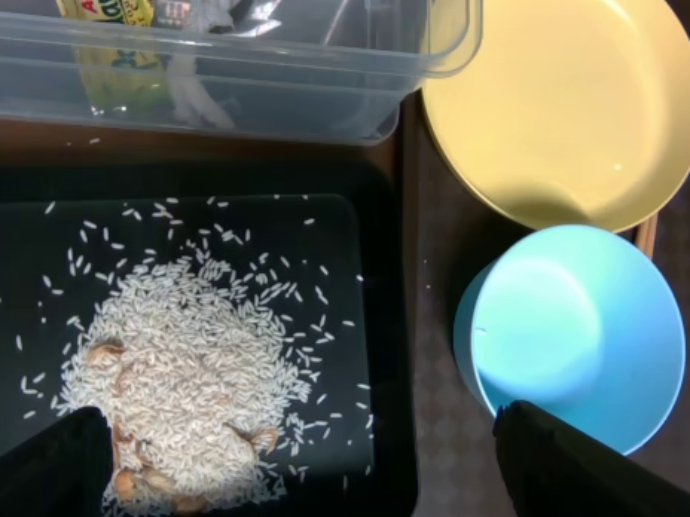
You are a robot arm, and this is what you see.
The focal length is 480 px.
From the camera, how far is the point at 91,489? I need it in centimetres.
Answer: Approximately 8.5 cm
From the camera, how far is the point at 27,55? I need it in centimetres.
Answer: Approximately 17.6 cm
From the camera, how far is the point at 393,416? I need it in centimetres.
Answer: Approximately 26.3 cm
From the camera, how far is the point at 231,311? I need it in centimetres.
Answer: Approximately 26.0 cm
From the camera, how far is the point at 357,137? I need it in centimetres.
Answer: Approximately 28.3 cm
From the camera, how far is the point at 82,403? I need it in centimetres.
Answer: Approximately 23.6 cm
